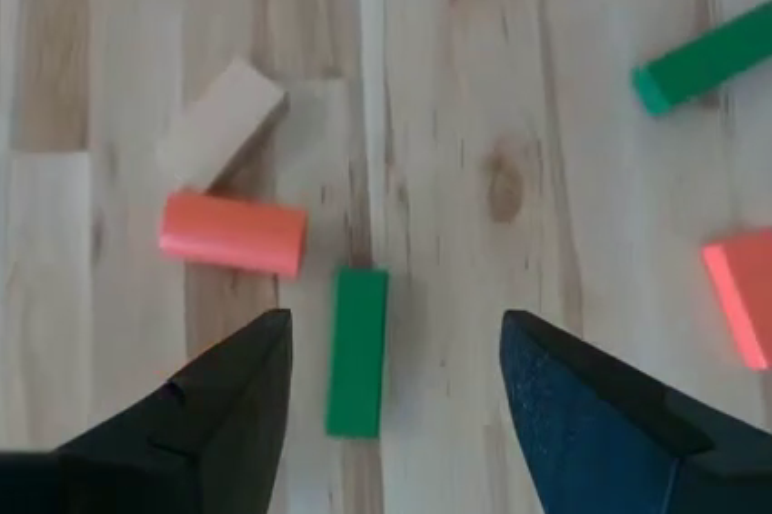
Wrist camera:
**Question:** Tell me which way, left or right, the TCP should go for the green bar block at (738, 44).
**Answer:** right

**Question:** How far does the hand need to go straight ahead to be even with the green bar block at (738, 44) in centimeters?
**Answer:** 19.3 cm

**Question:** Up or down, and how much, to bring the fingers in line with the green bar block at (738, 44) in the wrist camera picture in centimeters?
**Answer:** 4.8 cm up

